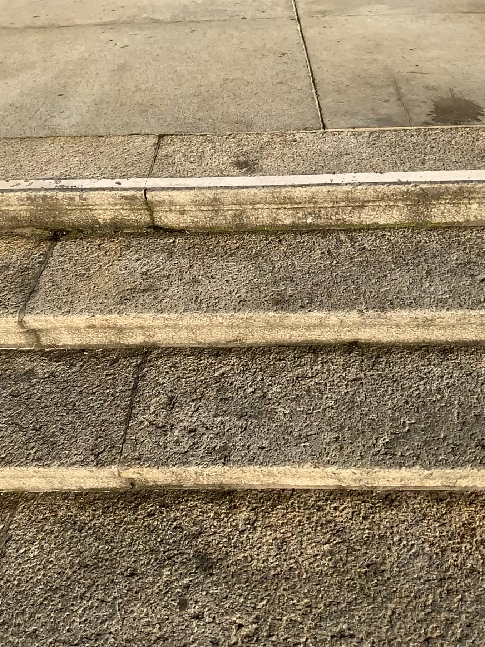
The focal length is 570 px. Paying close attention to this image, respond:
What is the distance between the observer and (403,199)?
1.44 m

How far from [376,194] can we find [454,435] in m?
0.62

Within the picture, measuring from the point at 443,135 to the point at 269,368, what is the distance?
0.87 m

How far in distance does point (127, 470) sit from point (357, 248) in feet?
2.56

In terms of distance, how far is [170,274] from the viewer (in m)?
1.39

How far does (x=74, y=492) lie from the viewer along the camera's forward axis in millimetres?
1243

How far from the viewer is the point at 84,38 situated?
2.65m

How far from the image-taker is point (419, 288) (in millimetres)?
1315

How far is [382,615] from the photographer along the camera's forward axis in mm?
1031

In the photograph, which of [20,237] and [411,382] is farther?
[20,237]

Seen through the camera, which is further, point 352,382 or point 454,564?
point 352,382

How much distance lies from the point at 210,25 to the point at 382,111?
4.61 ft

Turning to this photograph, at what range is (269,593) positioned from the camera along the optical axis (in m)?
1.06

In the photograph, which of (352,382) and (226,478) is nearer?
(226,478)

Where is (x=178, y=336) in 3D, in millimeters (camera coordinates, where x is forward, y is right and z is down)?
(1305, -147, 30)

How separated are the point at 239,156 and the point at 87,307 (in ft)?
1.95

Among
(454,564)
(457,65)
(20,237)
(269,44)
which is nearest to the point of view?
(454,564)

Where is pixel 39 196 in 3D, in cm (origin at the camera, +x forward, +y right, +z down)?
(144, -52, -32)

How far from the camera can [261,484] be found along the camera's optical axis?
46.2 inches

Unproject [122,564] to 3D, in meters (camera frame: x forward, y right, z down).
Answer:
(1.12, -0.23, 0.47)

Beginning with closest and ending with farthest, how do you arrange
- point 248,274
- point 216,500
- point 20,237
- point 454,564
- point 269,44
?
point 454,564 < point 216,500 < point 248,274 < point 20,237 < point 269,44

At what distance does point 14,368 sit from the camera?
1359mm

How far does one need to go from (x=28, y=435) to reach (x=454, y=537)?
89cm
